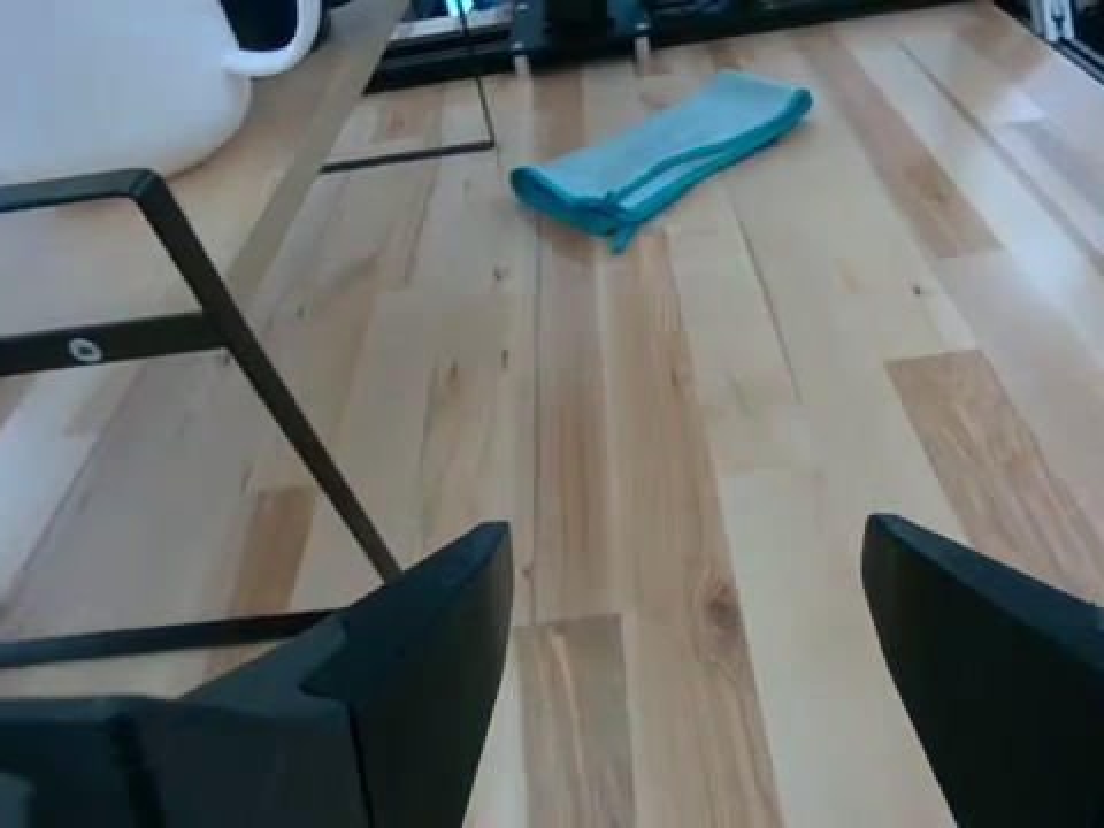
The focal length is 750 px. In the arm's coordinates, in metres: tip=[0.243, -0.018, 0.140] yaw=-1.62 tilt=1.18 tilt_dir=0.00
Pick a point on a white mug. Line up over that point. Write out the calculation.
White mug: at (83, 83)
Going straight down, the gripper lands: below the image
Error right in the image ≈ -0.151 m
Error up in the image ≈ 0.141 m
Image right, in the arm's axes = (cos(yaw), sin(yaw)) = (cos(-1.62), sin(-1.62)) = (-0.049, -0.999)
Image up, in the arm's axes = (-sin(yaw), cos(yaw)) = (0.999, -0.049)
Move = error right × image right + error up × image up = -0.151 × (-0.049, -0.999) + 0.141 × (0.999, -0.049) = (0.148, 0.144) m
Goal = tip + move = (0.243, -0.018) + (0.148, 0.144) = (0.391, 0.126) m
Length of the move = √(0.148² + 0.144²) = 0.206 m
Lined up before the move (within 0.02 m)? 0.206 ≥ 0.02, so no
